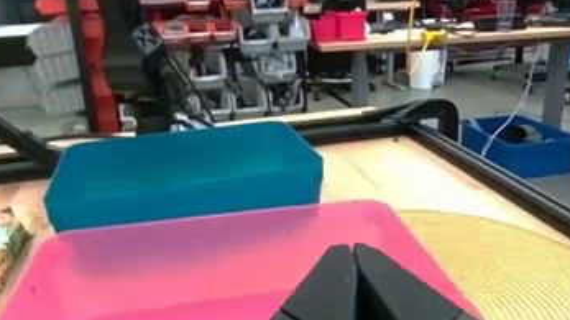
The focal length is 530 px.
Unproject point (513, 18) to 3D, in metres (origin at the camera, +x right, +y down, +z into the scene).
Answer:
(1.188, -0.733, 2.730)

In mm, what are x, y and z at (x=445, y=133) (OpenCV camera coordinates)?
(243, -39, 795)

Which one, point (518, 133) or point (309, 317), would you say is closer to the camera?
point (309, 317)

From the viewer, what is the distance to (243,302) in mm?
400

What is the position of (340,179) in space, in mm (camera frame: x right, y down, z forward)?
(67, 24, 637)

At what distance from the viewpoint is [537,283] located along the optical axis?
0.397 meters

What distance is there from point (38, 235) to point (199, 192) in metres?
0.189

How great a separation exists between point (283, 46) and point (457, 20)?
4.045ft

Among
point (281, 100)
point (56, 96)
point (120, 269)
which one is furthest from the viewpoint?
point (56, 96)

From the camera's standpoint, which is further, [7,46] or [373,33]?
[7,46]

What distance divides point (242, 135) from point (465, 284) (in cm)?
31.4

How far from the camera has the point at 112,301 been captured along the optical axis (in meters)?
0.394

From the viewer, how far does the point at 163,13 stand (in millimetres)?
2237

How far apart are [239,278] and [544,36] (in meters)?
2.643

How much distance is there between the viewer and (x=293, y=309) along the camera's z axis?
0.073 meters

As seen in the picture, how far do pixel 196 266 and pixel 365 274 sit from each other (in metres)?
0.329

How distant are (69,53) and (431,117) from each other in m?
2.205

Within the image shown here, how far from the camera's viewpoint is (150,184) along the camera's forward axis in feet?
1.993

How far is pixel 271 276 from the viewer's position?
0.409 meters

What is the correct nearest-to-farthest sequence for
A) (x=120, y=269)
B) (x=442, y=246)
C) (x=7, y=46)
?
1. (x=120, y=269)
2. (x=442, y=246)
3. (x=7, y=46)

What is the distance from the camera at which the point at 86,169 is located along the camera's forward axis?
58.9cm

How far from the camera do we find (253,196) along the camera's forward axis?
1.581 feet

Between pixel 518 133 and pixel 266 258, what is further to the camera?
pixel 518 133
